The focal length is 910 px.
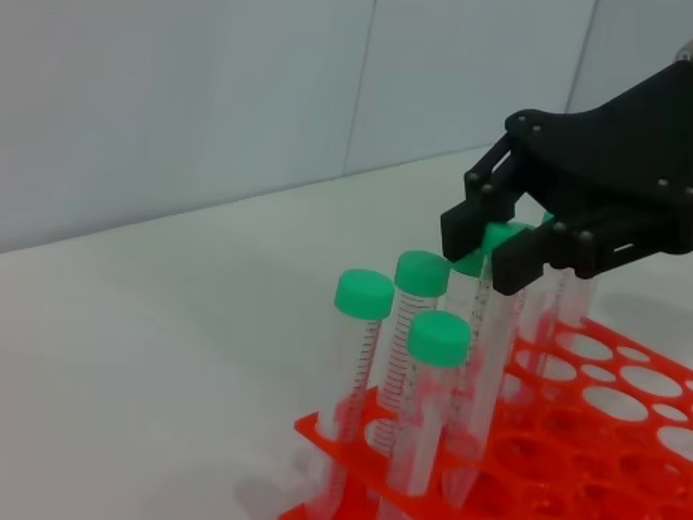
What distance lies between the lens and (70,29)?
1.742ft

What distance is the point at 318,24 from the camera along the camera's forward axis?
683 mm

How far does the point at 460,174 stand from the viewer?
0.853 meters

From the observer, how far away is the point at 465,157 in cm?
90.4

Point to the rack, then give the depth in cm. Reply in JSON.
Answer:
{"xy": [628, 475], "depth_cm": 37.1}

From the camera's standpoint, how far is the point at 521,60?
3.021ft

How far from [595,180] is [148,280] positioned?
1.008 ft

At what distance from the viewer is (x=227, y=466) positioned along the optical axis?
0.408 m

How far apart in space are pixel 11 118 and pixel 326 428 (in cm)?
30.2

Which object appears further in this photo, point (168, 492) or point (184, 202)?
point (184, 202)

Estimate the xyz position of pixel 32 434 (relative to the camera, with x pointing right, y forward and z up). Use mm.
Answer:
(-139, 403, -77)

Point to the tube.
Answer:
(474,356)

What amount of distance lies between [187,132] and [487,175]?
1.073ft

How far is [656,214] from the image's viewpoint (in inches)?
12.86

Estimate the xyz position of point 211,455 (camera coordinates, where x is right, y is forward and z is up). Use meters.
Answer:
(-0.061, 0.413, -0.088)

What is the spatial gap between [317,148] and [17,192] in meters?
0.267

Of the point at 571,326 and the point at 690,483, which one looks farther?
the point at 571,326

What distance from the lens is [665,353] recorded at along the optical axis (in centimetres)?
59.3

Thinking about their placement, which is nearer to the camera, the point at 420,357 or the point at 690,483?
the point at 420,357
